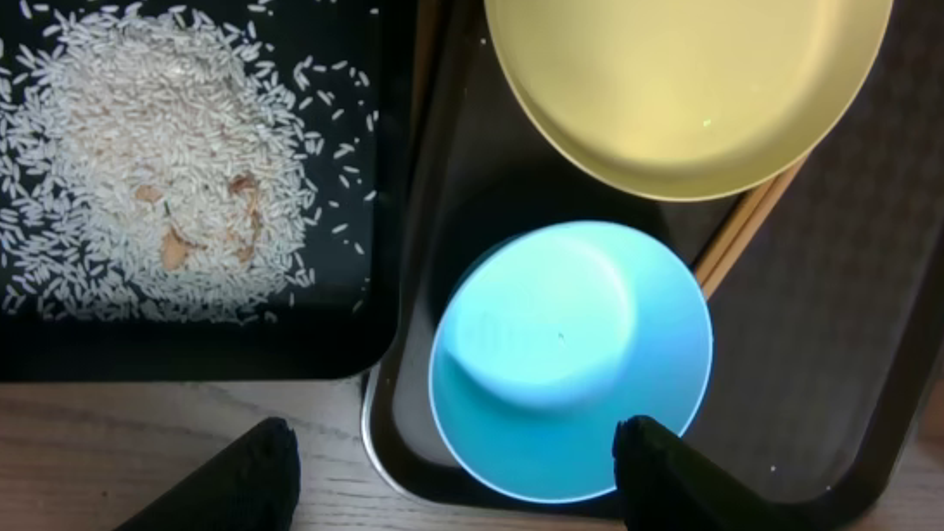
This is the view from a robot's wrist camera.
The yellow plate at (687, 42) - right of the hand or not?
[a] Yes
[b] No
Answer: [a]
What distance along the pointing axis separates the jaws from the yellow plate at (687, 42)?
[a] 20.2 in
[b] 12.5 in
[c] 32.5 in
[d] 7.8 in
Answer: [d]
